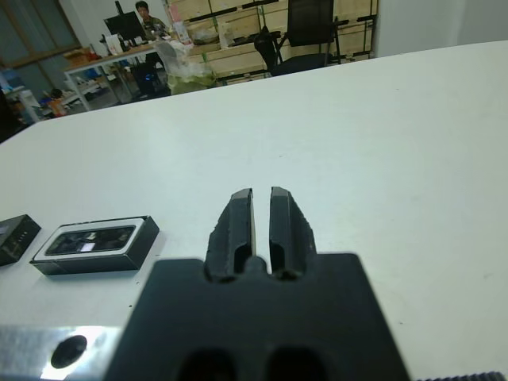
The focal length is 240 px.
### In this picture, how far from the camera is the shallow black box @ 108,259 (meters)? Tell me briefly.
The shallow black box @ 108,259 sits 0.205 meters from the camera.

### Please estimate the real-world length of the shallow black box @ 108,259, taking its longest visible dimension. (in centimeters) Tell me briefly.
Along its longest axis, the shallow black box @ 108,259 measures 11.1 centimeters.

